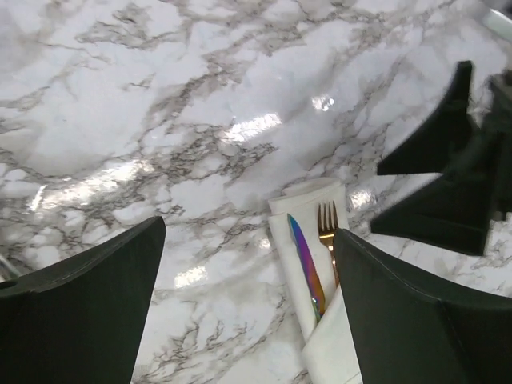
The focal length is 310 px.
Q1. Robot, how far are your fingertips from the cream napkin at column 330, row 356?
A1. Around 0.293 m.

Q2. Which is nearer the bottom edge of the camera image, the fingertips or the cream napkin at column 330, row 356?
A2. The cream napkin at column 330, row 356.

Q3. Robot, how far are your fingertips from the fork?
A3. Around 0.221 m.

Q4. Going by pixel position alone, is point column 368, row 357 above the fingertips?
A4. No.

